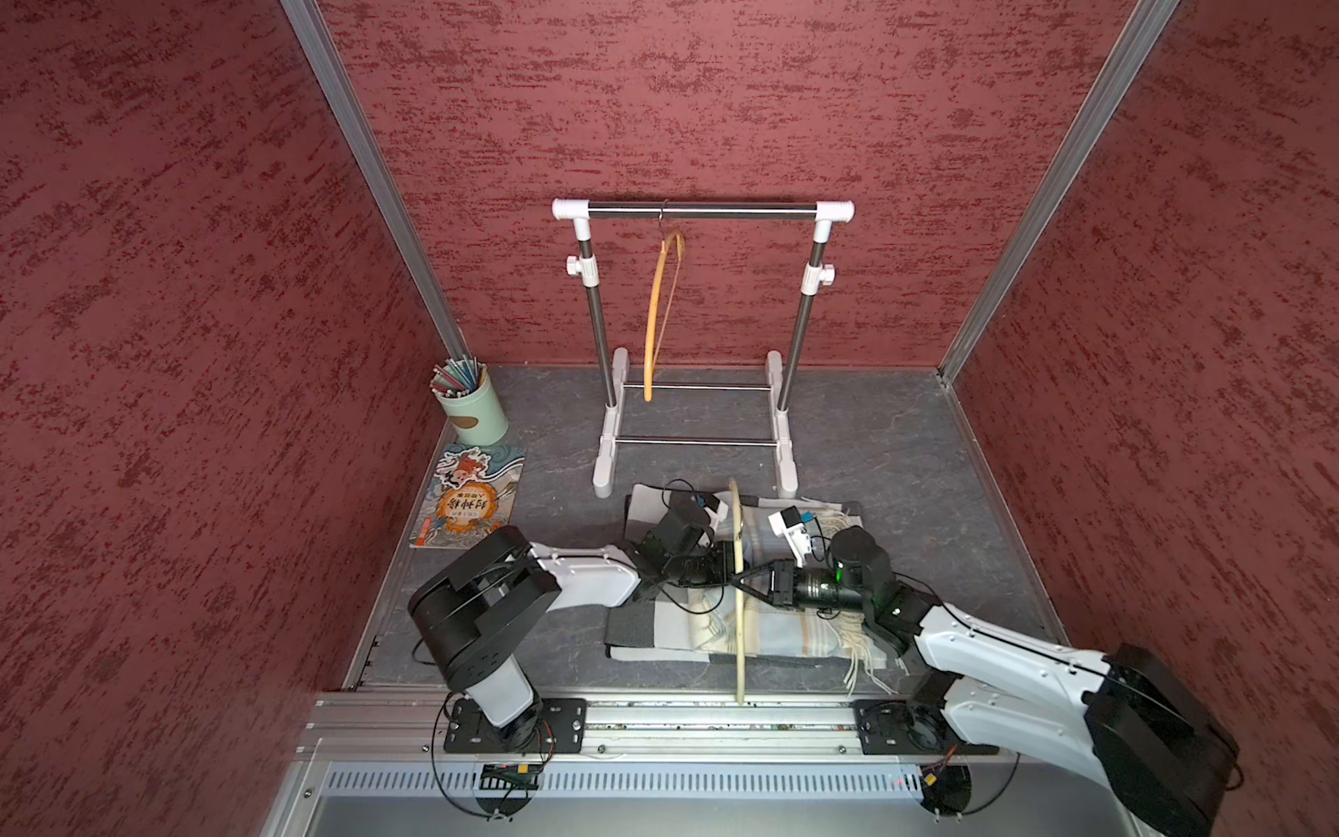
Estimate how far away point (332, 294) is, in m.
0.800
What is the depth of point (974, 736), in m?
0.612
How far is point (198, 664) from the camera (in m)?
0.583
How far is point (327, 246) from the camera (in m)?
0.784
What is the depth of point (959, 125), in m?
0.838
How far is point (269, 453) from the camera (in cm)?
68.2
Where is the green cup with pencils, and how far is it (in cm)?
(462, 384), 103.9 cm
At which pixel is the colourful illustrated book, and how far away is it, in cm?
(466, 483), 101.7 cm
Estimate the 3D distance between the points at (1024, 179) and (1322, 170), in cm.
41.4
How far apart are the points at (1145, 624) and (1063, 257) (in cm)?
61.1
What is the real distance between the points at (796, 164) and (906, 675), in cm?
87.1
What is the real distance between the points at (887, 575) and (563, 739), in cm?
52.2
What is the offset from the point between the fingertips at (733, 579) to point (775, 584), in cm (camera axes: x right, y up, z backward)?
5.6, 0.9, 5.2
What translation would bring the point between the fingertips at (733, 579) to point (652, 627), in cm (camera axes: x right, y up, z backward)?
-12.8, -10.3, -6.9
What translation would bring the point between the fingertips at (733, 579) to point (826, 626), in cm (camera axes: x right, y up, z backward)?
15.6, -9.3, -5.2
